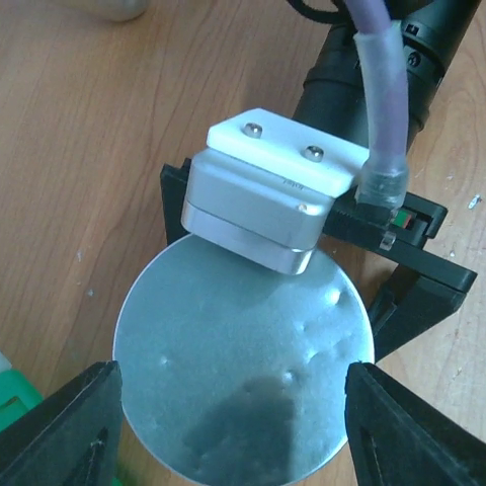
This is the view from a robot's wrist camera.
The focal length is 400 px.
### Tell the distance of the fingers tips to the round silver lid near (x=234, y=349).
roughly 24mm

